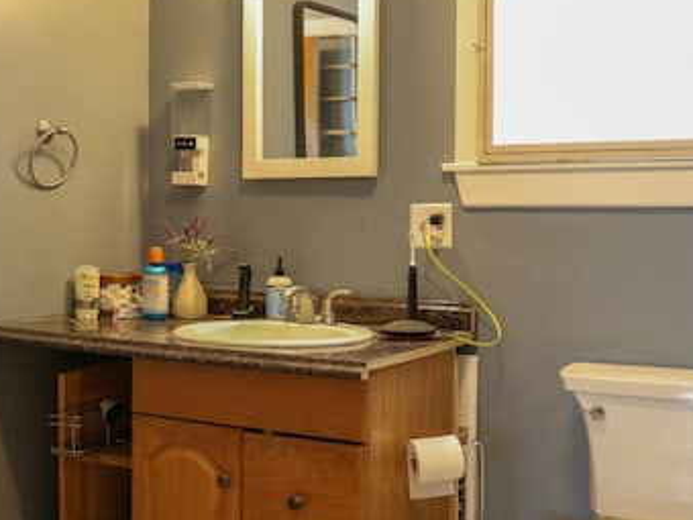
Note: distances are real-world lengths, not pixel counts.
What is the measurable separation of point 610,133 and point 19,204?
4.97 ft

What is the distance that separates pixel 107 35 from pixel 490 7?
1122 millimetres

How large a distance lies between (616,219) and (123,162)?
145 cm

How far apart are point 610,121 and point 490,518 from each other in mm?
1036

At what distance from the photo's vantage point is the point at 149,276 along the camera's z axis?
2.50 metres

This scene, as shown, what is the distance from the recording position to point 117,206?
2719 millimetres

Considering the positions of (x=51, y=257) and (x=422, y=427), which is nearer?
(x=422, y=427)

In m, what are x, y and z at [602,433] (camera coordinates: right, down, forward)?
(0.56, 0.38, 1.96)

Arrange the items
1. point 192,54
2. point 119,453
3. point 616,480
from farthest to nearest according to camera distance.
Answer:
point 192,54 > point 119,453 > point 616,480

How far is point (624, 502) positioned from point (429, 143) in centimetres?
100

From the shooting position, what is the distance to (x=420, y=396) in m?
2.08

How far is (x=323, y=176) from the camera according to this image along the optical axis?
2481mm

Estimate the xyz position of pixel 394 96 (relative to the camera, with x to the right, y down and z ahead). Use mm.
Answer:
(127, -429, 2396)

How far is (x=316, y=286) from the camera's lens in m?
2.52

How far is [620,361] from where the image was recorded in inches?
83.0

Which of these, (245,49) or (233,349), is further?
(245,49)

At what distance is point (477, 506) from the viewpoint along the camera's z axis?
90.0 inches

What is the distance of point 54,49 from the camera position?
98.5 inches

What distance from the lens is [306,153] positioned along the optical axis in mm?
2512

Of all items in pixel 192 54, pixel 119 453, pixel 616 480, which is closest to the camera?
pixel 616 480

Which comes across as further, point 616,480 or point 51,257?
point 51,257

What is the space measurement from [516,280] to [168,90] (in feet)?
4.05

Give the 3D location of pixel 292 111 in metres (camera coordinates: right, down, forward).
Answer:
(-0.15, -0.41, 2.54)
